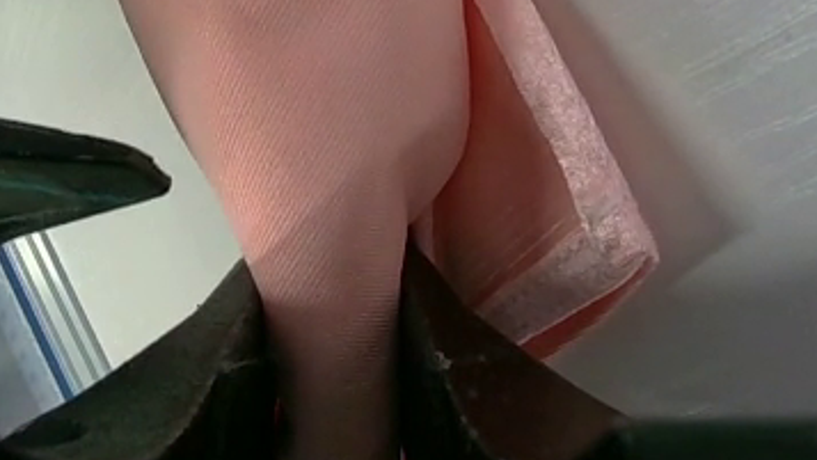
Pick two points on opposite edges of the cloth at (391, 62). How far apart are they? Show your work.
True span ≈ 4.6 cm
Edges: (178, 126), (538, 19)
Span in pixels = sqrt((538 - 178)^2 + (126 - 19)^2) = 376 px
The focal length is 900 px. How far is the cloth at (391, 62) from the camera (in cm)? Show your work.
Distance from the camera = focal length * true span / span in pixels = 900 * 4.6 / 376 = 11.0 cm
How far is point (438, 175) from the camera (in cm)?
11.3
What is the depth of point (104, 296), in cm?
30.3
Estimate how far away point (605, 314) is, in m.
0.117
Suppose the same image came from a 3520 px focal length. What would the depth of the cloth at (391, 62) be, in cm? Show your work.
Distance from the camera = focal length * true span / span in pixels = 3520 * 4.6 / 376 = 43.1 cm
